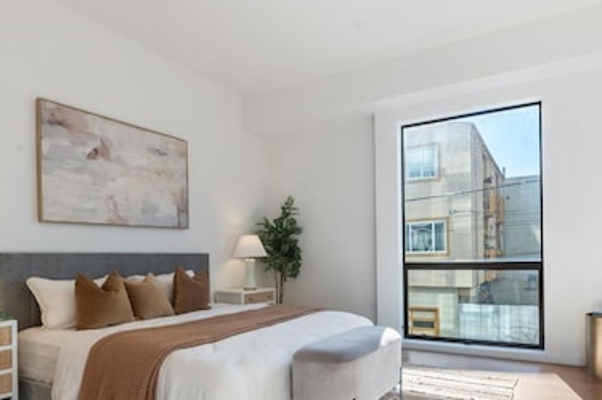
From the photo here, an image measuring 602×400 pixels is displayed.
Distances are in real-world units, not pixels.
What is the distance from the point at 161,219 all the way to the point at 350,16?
2.63m

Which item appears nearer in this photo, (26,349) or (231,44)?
(26,349)

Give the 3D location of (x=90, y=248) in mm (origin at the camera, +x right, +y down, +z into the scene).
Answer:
(-1847, 453, 3748)

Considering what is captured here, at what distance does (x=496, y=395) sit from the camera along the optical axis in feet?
9.42

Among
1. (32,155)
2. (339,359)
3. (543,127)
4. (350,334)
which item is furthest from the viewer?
(543,127)

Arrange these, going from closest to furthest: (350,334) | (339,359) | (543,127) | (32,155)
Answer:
(339,359) → (350,334) → (32,155) → (543,127)

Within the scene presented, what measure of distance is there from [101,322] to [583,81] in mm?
4619

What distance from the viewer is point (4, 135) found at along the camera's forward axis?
331 cm

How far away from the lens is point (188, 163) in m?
4.76

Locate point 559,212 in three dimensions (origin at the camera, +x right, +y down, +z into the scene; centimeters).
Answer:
(253, 14, 392)

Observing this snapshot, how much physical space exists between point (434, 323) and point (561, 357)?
1.32 m

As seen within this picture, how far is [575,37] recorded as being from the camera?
3.62 m

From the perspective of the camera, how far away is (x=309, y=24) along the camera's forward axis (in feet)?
13.1

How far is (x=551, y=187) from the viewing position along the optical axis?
3984 mm

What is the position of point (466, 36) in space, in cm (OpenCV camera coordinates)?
(159, -153, 410)

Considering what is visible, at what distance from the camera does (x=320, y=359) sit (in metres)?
2.10

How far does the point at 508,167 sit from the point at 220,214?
130 inches

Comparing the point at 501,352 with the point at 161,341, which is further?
the point at 501,352

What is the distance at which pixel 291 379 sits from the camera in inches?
85.9

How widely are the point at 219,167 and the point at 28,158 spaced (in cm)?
208

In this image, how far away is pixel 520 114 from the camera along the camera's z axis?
4399 mm

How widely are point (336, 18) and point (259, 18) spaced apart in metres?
0.68

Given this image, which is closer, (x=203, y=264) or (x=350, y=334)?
(x=350, y=334)
